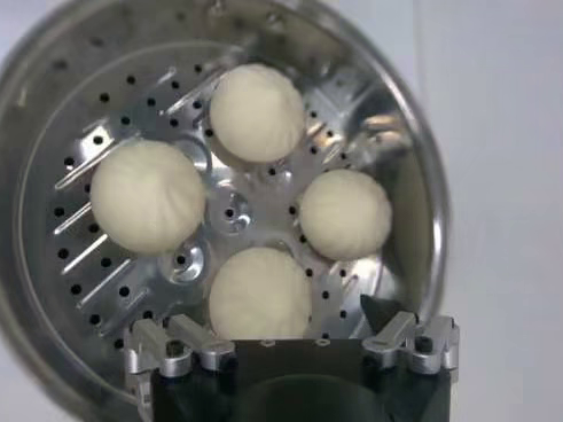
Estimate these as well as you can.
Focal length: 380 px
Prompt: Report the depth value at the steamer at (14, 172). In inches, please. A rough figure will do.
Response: 9

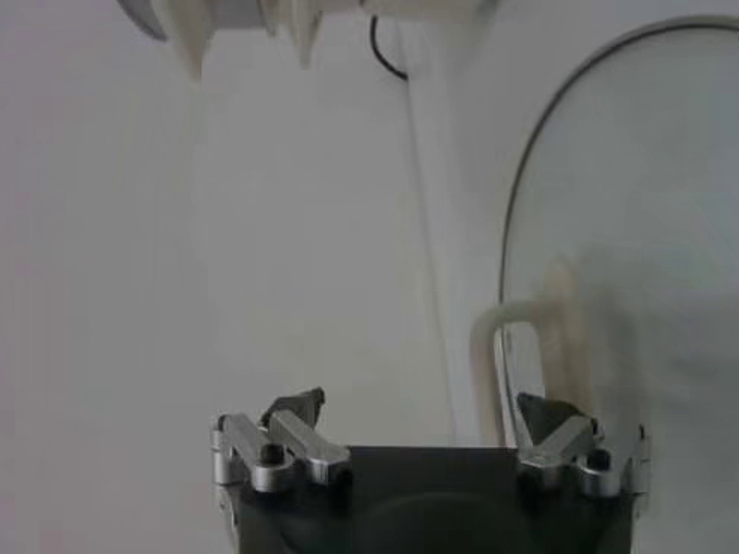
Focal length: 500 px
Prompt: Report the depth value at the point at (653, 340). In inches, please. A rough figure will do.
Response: 8

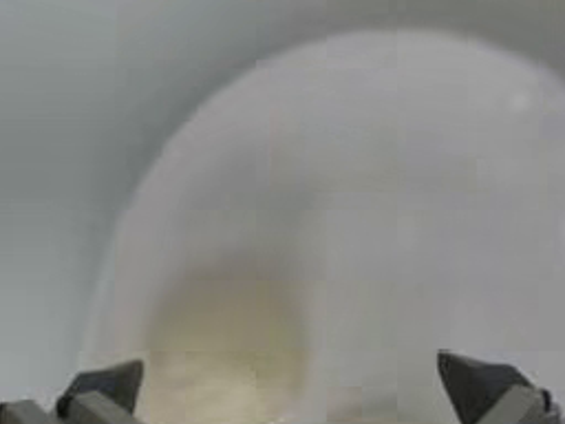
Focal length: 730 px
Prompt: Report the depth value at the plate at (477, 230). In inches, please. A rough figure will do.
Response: 15

